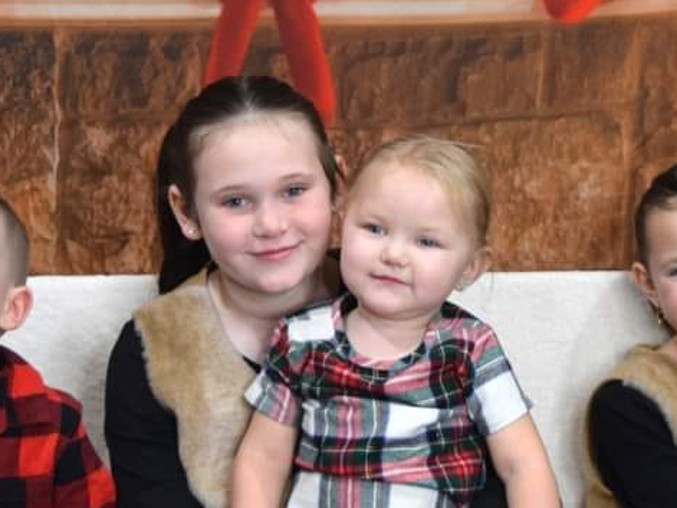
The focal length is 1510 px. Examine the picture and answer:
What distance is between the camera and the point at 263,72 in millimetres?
2759

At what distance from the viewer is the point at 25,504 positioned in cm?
191

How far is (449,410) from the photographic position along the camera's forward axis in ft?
6.36

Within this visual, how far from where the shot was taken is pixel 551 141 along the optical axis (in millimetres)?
2834

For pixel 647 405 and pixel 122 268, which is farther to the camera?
pixel 122 268

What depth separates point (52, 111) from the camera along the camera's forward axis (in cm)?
275

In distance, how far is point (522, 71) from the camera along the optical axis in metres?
2.81

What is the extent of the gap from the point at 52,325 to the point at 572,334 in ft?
2.55

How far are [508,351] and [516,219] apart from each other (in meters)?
0.62

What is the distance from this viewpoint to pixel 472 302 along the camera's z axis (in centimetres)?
227

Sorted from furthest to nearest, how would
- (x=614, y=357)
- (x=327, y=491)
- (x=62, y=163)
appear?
(x=62, y=163) > (x=614, y=357) > (x=327, y=491)

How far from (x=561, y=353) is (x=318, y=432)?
1.64 feet

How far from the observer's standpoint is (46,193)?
276 centimetres

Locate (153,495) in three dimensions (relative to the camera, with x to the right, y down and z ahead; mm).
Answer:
(-247, 322, 1996)

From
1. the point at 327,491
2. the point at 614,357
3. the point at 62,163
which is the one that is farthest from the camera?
the point at 62,163

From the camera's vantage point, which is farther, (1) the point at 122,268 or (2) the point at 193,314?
(1) the point at 122,268

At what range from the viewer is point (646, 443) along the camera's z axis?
209cm

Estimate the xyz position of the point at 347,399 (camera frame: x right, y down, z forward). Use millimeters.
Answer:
(11, 185, 1926)

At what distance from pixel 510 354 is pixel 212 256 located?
49cm

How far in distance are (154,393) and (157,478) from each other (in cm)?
12

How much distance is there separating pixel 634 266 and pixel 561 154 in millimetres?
648

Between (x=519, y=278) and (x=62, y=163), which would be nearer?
(x=519, y=278)

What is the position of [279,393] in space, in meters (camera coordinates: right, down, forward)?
(-0.08, 0.18, 1.98)
